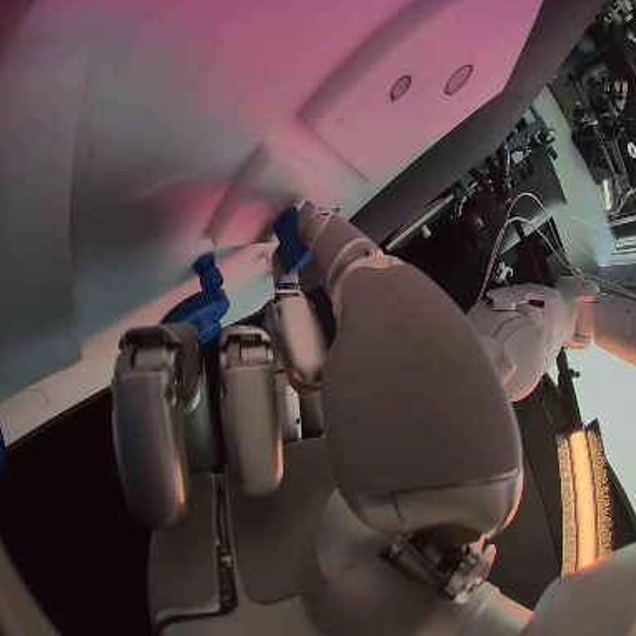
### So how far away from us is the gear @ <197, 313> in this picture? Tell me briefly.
Estimated at 15.1 cm.

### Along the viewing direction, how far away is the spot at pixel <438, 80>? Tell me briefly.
About 7.8 cm.

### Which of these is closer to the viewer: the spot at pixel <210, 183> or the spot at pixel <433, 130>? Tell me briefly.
Going with the spot at pixel <210, 183>.

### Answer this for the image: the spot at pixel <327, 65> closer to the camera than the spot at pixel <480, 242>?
yes

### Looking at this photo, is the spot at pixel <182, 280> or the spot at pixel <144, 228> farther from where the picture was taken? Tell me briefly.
That would be the spot at pixel <182, 280>.

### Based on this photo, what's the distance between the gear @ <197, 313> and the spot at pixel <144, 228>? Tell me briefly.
The distance is about 8.5 cm.

